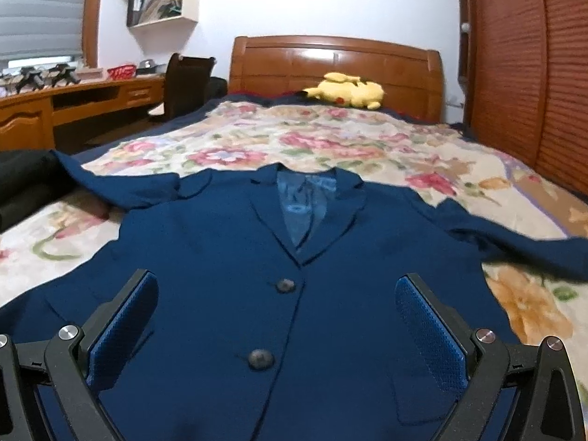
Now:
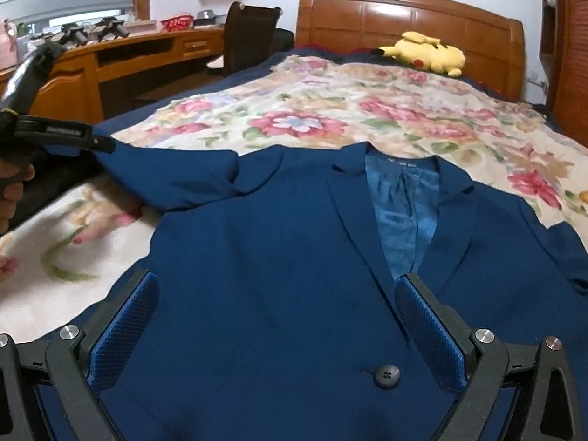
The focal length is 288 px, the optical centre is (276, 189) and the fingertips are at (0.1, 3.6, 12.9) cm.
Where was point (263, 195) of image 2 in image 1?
[199, 198]
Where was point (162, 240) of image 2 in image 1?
[128, 228]
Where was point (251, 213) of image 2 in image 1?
[191, 209]
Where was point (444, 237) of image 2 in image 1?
[334, 215]
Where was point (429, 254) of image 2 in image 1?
[321, 225]
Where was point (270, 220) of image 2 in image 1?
[203, 211]
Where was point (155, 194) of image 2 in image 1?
[119, 197]
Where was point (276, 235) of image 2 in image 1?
[208, 219]
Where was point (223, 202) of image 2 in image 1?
[171, 203]
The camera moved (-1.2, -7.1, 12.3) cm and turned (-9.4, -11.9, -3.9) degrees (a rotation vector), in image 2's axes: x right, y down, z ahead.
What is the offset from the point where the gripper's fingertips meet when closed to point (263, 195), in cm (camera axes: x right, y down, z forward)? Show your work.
In image 1: (199, 198)
Lens distortion: small
Without the rotation = (199, 198) rotated by (9.4, 11.9, 3.9) degrees = (261, 148)
Parallax in y = 148 − 195 = -47 px
Pixels from centre = 148 − 189 = -41 px
Depth = (focal length × move down − pixels from centre × move ahead) ÷ parallax = (288 × (-7.1) − (-41) × 12.3) ÷ (-47) = (-2044.8 − (-504.3)) ÷ (-47) = -1540.5 ÷ (-47) = 32.8 cm
Right of the camera = (x − centre x) × depth ÷ focal length = (263 − 276) × 32.8 ÷ 288 = -1.5 cm
Down from the camera = (y − centre y) × depth ÷ focal length = (195 − 189) × 32.8 ÷ 288 = 0.7 cm
Offset = (right, down, depth) − fingertips = (-1.5, 0.7, 32.8) − (0.1, 3.6, 12.9) = (-1.6, -2.9, 19.9) cm
Between the fingers? no
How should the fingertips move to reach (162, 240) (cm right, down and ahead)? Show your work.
In image 1: (128, 228)
Lens distortion: large, but it has little effect on this depth
Without the rotation = (128, 228) rotated by (9.4, 11.9, 3.9) degrees = (197, 172)
Parallax in y = 172 − 240 = -68 px
Pixels from centre = 172 − 189 = -17 px
Depth = (focal length × move down − pixels from centre × move ahead) ÷ parallax = (288 × (-7.1) − (-17) × 12.3) ÷ (-68) = (-2044.8 − (-209.1)) ÷ (-68) = -1835.7 ÷ (-68) = 27.0 cm
Right of the camera ≈ -11.4 cm
Down from the camera ≈ 5.1 cm
Offset = (right, down, depth) − fingertips = (-11.4, 5.1, 27.0) − (0.1, 3.6, 12.9) = (-11.5, 1.5, 14.1) cm
Between the fingers? no
